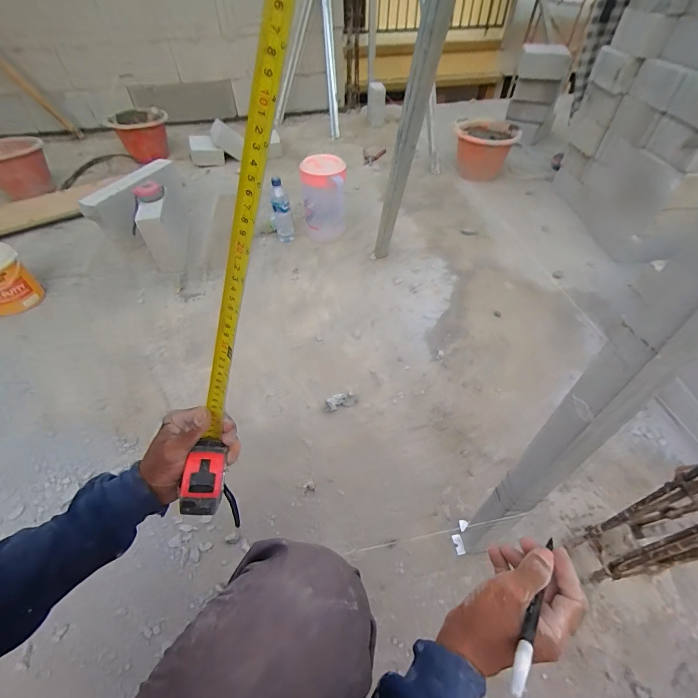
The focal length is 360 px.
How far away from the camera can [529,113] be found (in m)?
1.945

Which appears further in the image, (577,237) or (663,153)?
(577,237)

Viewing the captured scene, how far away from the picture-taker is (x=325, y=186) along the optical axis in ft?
3.962

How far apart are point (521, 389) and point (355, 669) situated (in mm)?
764

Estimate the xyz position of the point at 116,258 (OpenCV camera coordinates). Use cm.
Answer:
(-88.5, -34.5, 135.9)

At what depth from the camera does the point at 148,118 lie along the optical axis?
6.303 ft

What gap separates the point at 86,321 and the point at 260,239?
2.155 ft

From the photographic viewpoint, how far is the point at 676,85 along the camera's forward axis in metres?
1.056

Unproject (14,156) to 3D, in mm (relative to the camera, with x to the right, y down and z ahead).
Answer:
(-1490, -855, 1587)

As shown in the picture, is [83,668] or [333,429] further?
[333,429]

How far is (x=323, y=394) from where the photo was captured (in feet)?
2.915

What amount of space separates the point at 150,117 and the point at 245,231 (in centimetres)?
225.0

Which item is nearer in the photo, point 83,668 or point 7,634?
point 7,634

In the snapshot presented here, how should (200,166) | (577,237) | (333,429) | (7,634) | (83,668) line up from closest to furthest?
1. (7,634)
2. (83,668)
3. (333,429)
4. (577,237)
5. (200,166)

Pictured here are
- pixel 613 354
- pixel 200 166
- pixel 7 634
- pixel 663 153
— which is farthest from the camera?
pixel 200 166

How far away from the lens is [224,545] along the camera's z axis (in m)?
0.661

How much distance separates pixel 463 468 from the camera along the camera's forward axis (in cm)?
75.9

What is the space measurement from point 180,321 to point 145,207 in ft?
1.373

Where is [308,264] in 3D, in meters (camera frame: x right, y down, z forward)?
(-0.145, -0.304, 1.284)

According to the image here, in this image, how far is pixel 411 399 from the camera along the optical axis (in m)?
0.876

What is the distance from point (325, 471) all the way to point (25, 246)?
1.637m

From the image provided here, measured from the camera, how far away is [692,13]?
105.2cm

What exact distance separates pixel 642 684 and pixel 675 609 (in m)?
0.142
